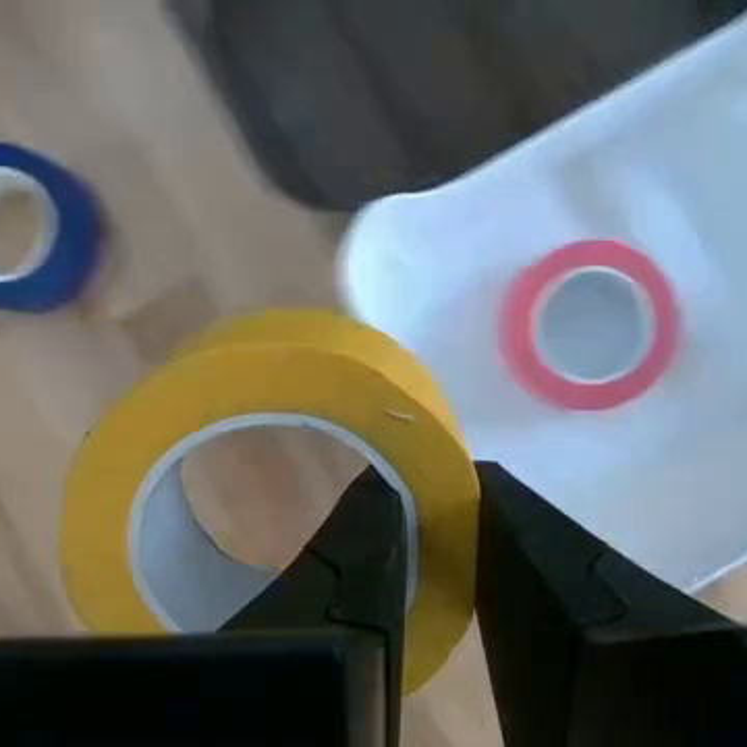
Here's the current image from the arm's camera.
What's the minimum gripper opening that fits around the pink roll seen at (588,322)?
0.060 meters
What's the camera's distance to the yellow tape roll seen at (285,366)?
0.089 meters
